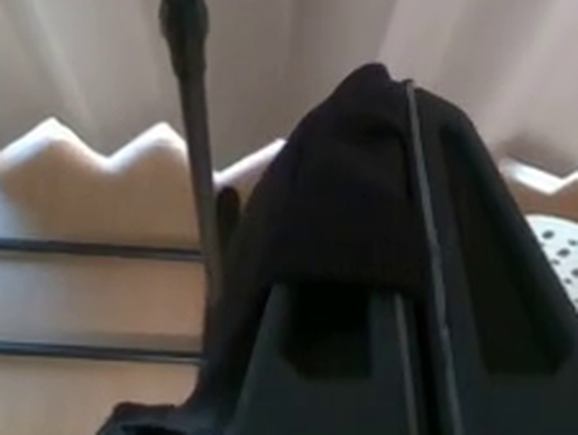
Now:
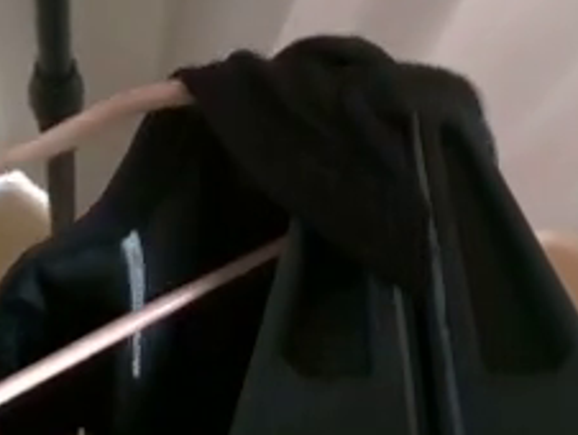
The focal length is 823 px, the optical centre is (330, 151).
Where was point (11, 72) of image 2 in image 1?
[159, 29]
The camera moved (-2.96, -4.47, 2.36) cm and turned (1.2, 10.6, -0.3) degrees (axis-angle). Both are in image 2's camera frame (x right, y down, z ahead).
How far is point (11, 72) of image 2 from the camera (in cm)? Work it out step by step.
Match in image 1: (159, 29)
Lens distortion: small
With the camera's turn undone = (159, 29) rotated by (-1.2, -10.6, 0.3) degrees = (-7, 39)
Parallax in y = 39 - 72 = -33 px
Pixels from centre = 39 - 151 = -112 px
Depth = (focal length * move down - pixels from centre * move ahead) / parallax = (823 * (-4.47) - (-112) * 2.36) / (-33) = (-3678.81 - (-264.32)) / (-33) = -3414.49 / (-33) = 103.5 cm
